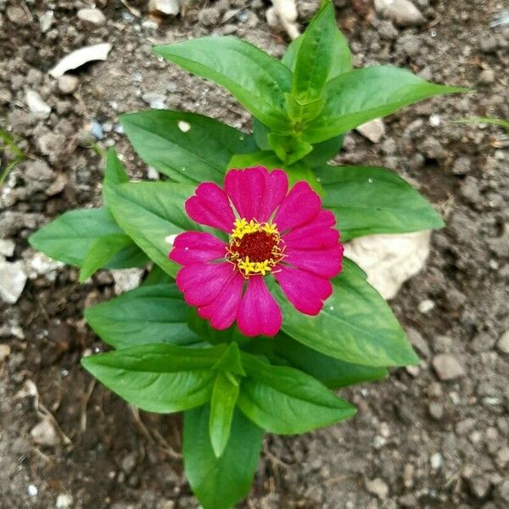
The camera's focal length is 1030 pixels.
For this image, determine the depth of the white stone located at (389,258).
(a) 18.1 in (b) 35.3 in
(a) 18.1 in
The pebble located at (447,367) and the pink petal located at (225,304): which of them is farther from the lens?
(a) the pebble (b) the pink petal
(a) the pebble
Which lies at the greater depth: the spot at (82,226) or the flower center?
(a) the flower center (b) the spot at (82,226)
(b) the spot at (82,226)
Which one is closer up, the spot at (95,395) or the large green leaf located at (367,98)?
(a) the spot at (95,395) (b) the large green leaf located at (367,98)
(b) the large green leaf located at (367,98)
